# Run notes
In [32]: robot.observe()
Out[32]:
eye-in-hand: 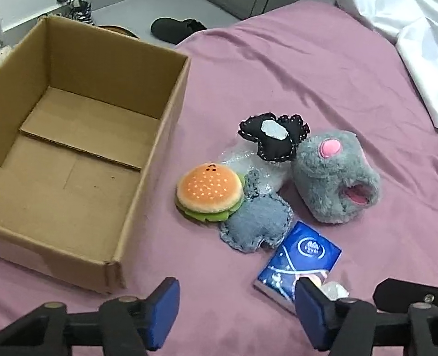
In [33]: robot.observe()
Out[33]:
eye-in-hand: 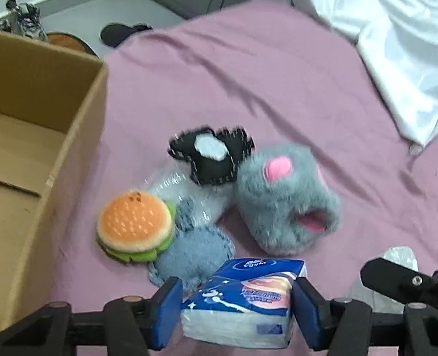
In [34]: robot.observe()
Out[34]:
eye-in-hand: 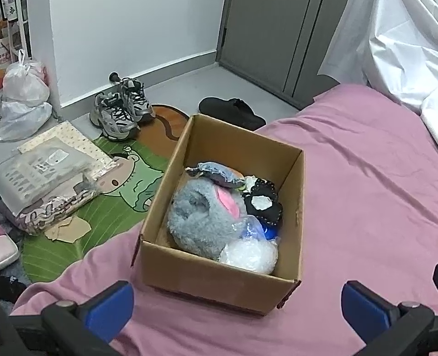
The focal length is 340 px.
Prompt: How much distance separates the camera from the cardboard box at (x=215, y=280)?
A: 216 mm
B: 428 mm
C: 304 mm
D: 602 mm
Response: C: 304 mm

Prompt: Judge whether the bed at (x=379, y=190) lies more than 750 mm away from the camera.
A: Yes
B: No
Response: B: No

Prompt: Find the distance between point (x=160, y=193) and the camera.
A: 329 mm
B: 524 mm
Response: A: 329 mm

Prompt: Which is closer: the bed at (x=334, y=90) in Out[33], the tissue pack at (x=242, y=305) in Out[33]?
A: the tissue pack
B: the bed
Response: A: the tissue pack

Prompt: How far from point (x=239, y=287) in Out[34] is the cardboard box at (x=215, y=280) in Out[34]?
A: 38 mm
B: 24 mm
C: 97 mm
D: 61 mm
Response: B: 24 mm

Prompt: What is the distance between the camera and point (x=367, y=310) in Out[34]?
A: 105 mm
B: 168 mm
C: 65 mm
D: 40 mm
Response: A: 105 mm

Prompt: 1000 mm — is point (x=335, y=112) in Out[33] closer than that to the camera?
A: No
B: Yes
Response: B: Yes

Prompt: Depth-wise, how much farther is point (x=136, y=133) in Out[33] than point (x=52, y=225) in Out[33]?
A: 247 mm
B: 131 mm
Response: B: 131 mm

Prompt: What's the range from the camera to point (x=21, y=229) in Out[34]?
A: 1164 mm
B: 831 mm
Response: B: 831 mm

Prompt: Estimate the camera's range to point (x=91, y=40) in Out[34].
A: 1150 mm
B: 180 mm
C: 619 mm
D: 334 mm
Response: A: 1150 mm

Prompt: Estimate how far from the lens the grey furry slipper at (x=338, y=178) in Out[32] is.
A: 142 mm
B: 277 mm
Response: B: 277 mm

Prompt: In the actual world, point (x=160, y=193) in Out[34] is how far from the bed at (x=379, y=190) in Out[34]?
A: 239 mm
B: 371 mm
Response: B: 371 mm

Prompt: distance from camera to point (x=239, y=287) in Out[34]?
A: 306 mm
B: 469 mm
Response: A: 306 mm

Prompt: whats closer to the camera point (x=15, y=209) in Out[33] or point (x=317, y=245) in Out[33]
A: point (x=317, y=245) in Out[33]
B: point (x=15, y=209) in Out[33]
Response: B: point (x=15, y=209) in Out[33]

